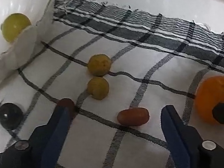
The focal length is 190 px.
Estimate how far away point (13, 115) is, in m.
0.168
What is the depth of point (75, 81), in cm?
21.4
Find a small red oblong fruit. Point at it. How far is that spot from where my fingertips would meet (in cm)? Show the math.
Where the fingertips would meet: pixel (114, 109), depth ≈ 13.1 cm
Small red oblong fruit: pixel (133, 117), depth ≈ 16.2 cm
Forward = object depth - fingertip depth = 16.2 - 13.1 = 3.1 cm
Right of the fingertips ≈ 1.7 cm
Down from the fingertips ≈ 1.6 cm
Total distance = sqrt(forward^2 + right^2 + down^2) = sqrt(3.1^2 + 1.7^2 + 1.6^2) = 3.9 cm
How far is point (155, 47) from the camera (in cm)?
24.2
